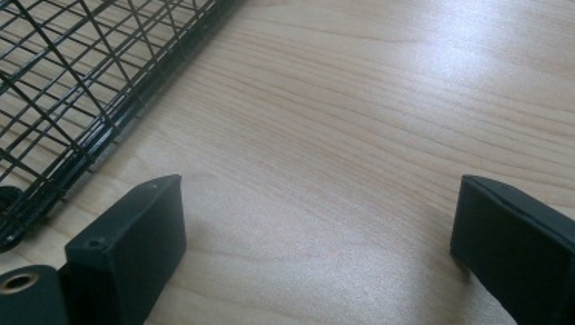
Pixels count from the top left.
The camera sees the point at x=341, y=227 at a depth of 4.1 inches.
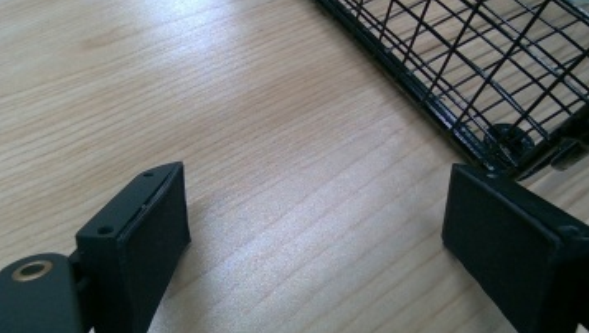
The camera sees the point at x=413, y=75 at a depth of 5.0 inches.
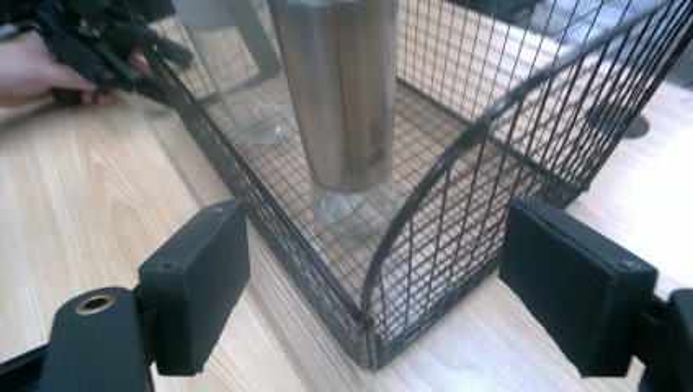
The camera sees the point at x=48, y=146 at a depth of 14.4 inches.
